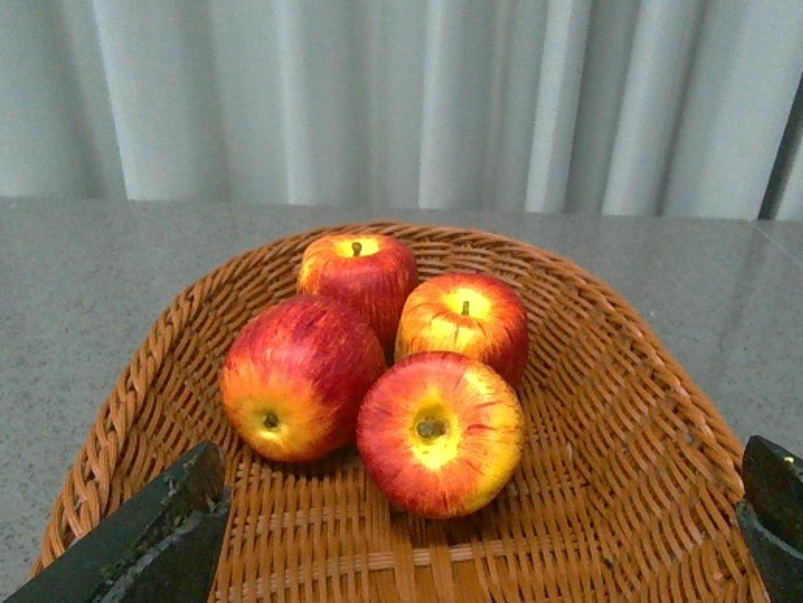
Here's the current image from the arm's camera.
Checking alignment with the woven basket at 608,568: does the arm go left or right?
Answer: Right for the woven basket at 608,568.
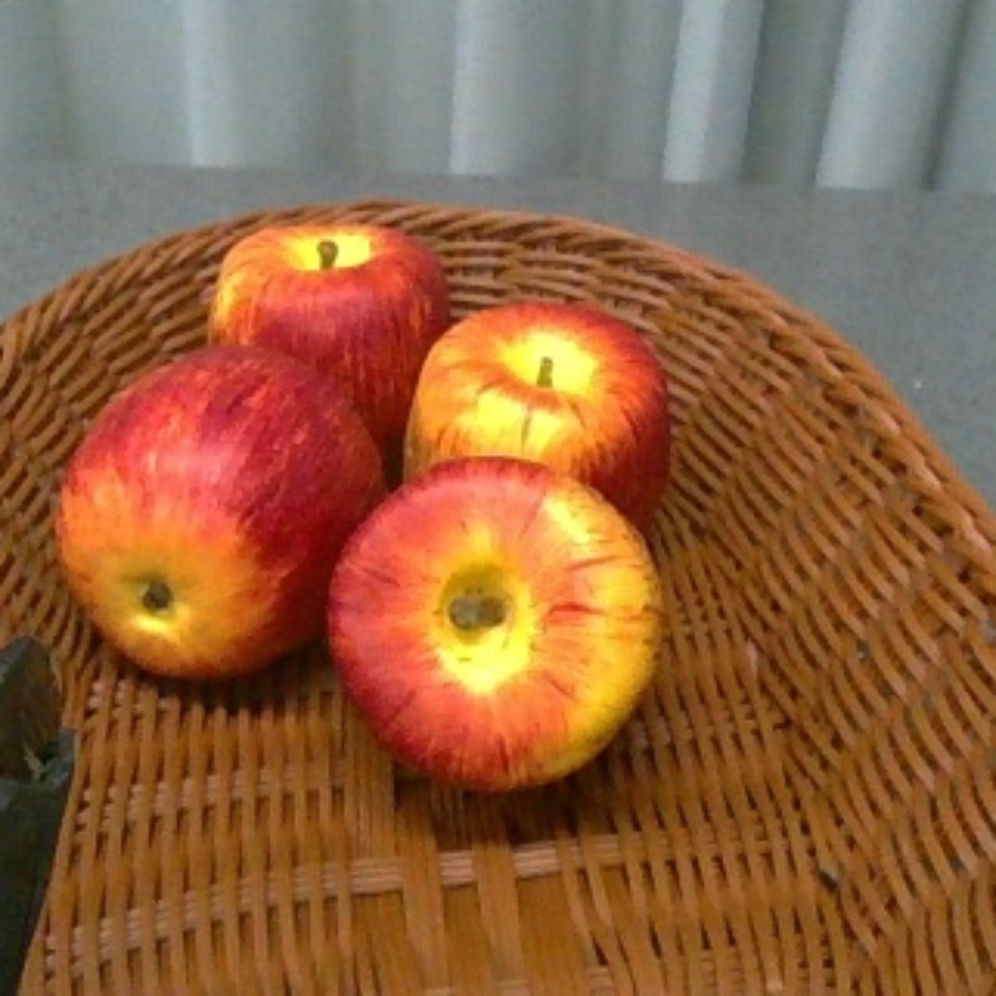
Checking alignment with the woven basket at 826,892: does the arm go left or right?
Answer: Right for the woven basket at 826,892.
